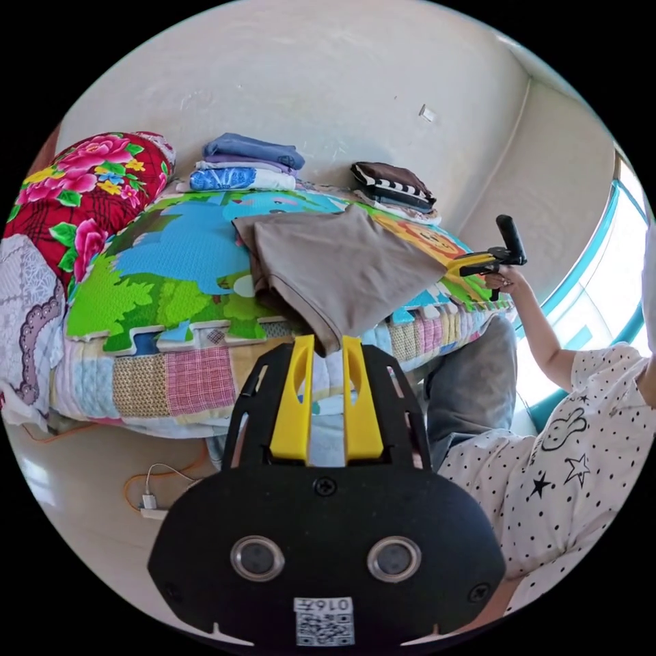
Input: What's the front-to-back distance from the point at [172, 380] to the point at [454, 206], relative to the camera, in inches?
Output: About 48.2 inches.
Input: What distance is the point at [400, 435] from the camera at, in inches?
Output: About 2.5 inches.
Input: Measure the straight-line distance from the point at [186, 203] to the point at [454, 206]. Report lengths in inches.
Output: About 83.1 inches.
Input: Please tell me the depth of the point at [186, 203] as seen from the camera. Report lengths in inches.
Output: About 16.1 inches.
Input: Depth reading at the point at [233, 234], in inches?
Output: About 13.3 inches.
Input: the point at [184, 408] vs the point at [227, 224], which is further away
Output: The point at [227, 224].
